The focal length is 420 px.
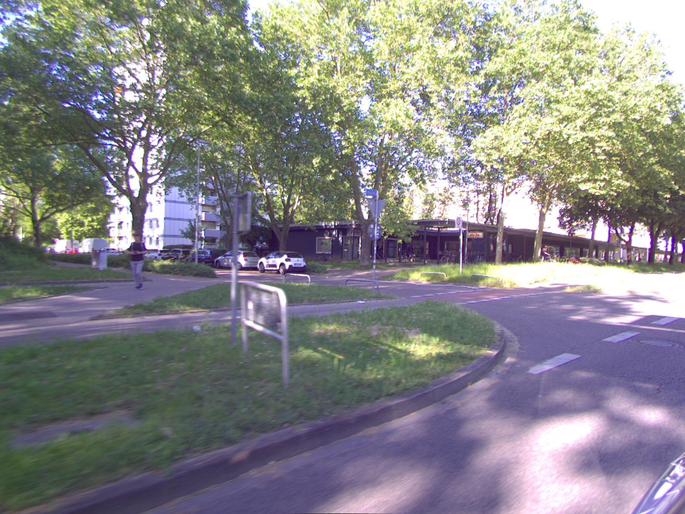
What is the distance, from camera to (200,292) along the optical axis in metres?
11.9

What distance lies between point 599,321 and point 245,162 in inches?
1541

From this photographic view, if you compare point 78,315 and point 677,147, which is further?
point 677,147

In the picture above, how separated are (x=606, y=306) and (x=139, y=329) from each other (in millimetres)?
11551

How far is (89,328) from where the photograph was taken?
756 centimetres

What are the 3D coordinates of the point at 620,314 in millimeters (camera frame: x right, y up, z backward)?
(6641, -1319, -10172)

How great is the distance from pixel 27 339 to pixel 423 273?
18699mm

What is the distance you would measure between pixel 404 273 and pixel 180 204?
56.9 metres

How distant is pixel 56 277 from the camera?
15224mm

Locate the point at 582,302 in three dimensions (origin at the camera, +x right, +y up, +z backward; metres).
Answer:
(7.15, -1.29, -12.65)

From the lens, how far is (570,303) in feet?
40.8

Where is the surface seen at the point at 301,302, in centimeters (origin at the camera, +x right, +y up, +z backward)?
(-112, -118, -1155)

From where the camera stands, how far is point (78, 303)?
10.3 meters

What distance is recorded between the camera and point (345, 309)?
10.9 metres

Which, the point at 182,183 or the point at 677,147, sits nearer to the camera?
the point at 677,147

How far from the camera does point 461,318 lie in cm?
817

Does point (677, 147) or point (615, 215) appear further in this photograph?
point (615, 215)

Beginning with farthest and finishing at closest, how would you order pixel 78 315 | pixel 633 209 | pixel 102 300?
1. pixel 633 209
2. pixel 102 300
3. pixel 78 315

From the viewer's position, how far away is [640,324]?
8.96 m

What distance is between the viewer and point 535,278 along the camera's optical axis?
20.8m

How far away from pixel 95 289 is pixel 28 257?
1193cm

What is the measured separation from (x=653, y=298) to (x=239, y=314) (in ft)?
44.0

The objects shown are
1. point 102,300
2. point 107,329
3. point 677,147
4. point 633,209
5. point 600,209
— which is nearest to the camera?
point 107,329
